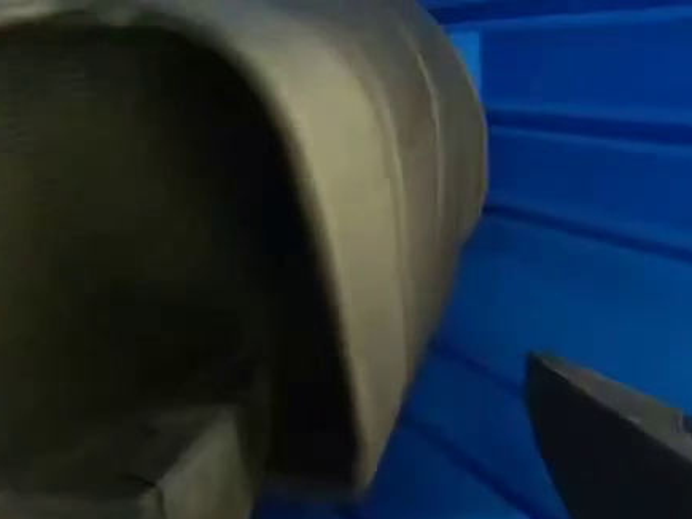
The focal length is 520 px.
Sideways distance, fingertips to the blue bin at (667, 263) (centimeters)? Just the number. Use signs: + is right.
7.4
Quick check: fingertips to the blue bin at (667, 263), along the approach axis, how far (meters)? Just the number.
0.040
